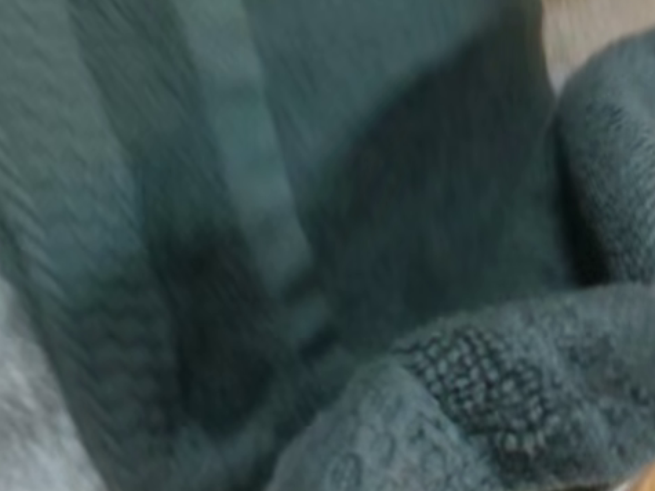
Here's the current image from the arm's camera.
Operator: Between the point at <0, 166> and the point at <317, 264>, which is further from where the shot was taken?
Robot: point at <317, 264>
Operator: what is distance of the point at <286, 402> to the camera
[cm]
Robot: 13.1
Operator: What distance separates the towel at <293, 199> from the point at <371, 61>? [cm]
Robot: 3.4
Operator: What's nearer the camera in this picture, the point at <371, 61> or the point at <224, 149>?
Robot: point at <224, 149>
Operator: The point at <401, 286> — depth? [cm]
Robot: 15.7
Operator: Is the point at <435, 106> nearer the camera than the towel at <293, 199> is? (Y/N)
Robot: N
